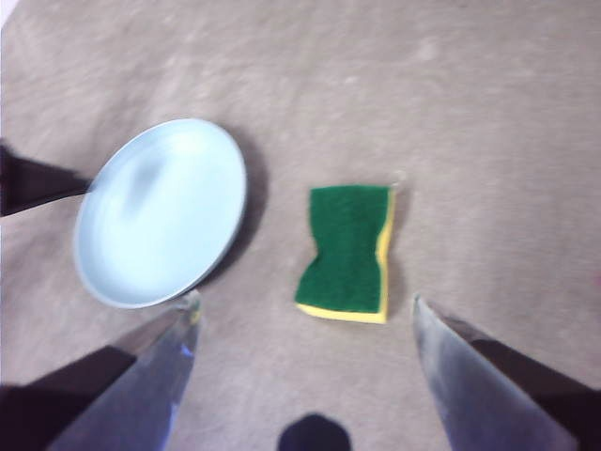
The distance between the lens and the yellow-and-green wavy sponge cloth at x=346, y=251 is thirty-one centimetres.
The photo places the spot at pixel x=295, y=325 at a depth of thirty-four centimetres.
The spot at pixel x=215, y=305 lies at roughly thirty-eight centimetres from the camera.
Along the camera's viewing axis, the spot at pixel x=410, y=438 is twenty-eight centimetres out.
